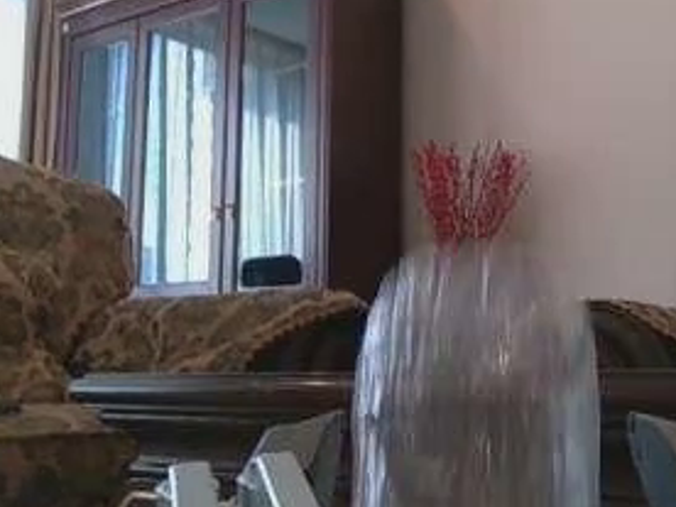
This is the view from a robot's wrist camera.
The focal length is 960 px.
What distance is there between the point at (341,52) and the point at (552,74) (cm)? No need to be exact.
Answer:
70cm
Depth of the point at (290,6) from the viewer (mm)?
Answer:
3310mm
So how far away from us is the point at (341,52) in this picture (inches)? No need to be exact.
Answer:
126in
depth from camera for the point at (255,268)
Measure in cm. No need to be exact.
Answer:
329cm
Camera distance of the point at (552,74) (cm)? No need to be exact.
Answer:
304cm
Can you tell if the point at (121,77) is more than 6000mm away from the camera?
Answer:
No
